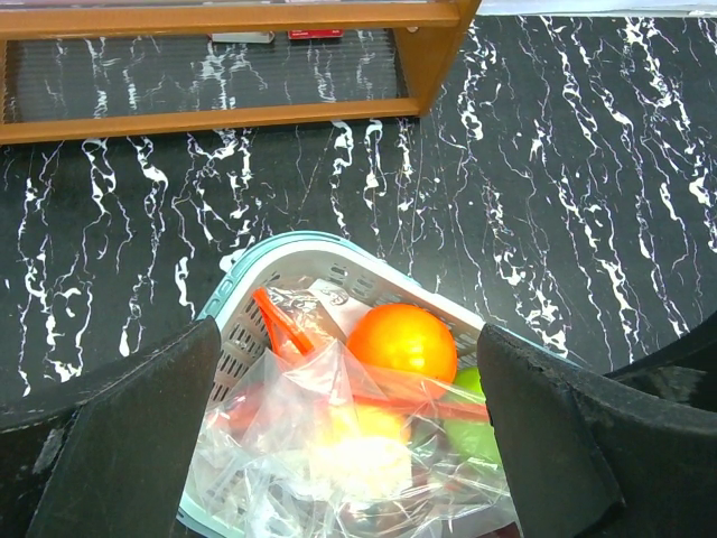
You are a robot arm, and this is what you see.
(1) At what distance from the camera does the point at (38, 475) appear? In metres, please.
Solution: 0.065 metres
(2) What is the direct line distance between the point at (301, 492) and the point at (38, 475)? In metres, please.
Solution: 0.250 metres
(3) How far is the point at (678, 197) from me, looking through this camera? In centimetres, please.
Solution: 56.7 centimetres
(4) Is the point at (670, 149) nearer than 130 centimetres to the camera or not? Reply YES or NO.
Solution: YES
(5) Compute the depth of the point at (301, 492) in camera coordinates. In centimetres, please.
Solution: 28.7 centimetres
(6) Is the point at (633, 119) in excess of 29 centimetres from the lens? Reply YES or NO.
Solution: YES
